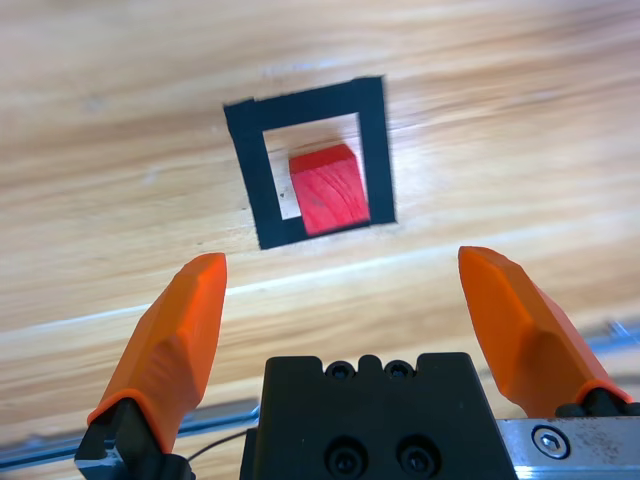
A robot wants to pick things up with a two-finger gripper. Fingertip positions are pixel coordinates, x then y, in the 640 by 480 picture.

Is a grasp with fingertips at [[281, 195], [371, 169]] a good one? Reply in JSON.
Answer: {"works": true}

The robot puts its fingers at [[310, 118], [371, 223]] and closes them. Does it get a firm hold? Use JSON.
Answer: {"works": true}

